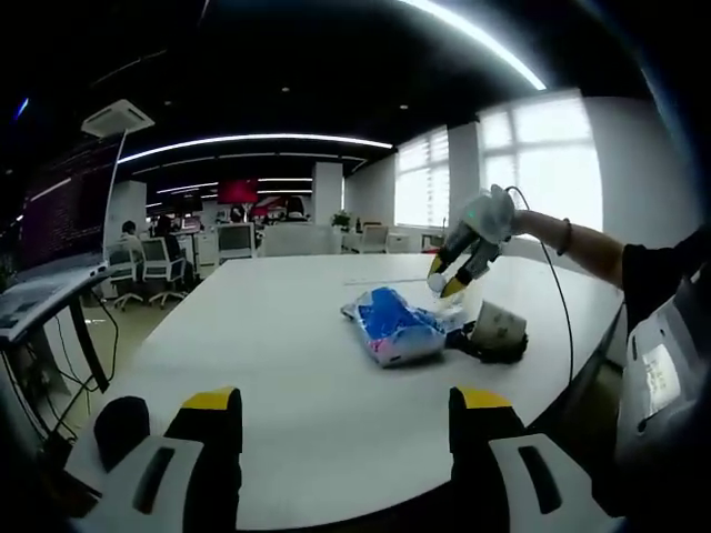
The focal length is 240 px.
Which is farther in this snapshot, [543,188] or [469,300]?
[543,188]

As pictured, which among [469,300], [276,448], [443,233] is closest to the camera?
[276,448]

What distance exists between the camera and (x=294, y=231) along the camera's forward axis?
1.405 m

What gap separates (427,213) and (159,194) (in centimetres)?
621.8

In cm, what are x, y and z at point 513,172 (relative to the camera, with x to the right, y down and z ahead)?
(195.1, -130.5, 211.3)

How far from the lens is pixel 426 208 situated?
3.957 metres

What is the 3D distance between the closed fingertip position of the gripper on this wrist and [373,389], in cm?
14.3

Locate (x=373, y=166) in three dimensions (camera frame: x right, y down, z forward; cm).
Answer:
(57.7, -297.2, 556.4)

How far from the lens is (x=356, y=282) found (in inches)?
27.68

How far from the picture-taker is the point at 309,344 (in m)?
0.343

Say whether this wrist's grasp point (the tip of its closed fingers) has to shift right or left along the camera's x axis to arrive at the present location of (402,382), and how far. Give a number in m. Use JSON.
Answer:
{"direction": "right", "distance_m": 0.063}

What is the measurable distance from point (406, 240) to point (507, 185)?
184.7cm

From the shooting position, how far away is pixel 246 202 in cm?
302.2

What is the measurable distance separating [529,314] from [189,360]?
67.4 centimetres

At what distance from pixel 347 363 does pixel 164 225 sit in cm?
329.2

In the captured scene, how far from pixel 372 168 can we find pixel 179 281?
510.1 centimetres

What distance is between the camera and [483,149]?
2462 millimetres

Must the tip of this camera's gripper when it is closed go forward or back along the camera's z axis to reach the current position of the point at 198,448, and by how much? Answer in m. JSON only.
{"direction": "back", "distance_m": 0.074}

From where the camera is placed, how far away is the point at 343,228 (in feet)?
12.741

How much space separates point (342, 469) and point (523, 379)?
0.251 metres

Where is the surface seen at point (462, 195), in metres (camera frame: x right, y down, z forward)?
(1.618, -1.239, 3.002)

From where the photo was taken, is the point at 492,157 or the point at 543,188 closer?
the point at 543,188

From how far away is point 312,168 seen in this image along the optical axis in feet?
18.893

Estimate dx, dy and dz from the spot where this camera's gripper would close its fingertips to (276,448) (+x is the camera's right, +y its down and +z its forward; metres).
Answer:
(-0.062, 0.092, 0.033)

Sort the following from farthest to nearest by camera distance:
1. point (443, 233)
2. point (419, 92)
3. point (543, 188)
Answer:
point (443, 233), point (419, 92), point (543, 188)

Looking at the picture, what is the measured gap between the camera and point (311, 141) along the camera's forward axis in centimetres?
447.9
